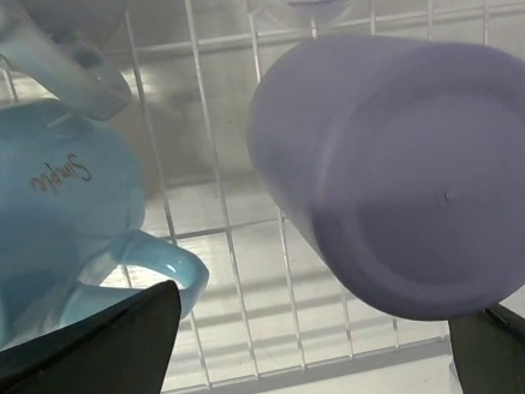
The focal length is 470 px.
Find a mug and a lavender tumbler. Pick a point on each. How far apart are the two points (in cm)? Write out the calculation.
Mug: pixel (39, 196), depth ~ 12.7 cm
Lavender tumbler: pixel (421, 161), depth ~ 9.4 cm
Gap across the image ~ 9.7 cm
Depth gap = 12.7 - 9.4 = 3.3 cm
Distance = sqrt(gap across the image**2 + depth gap**2) = sqrt(9.7**2 + 3.3**2) = 10.2 cm
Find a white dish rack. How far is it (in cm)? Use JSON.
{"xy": [290, 374], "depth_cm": 30.8}
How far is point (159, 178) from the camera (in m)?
0.26
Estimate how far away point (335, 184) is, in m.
0.09
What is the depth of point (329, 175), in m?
0.09
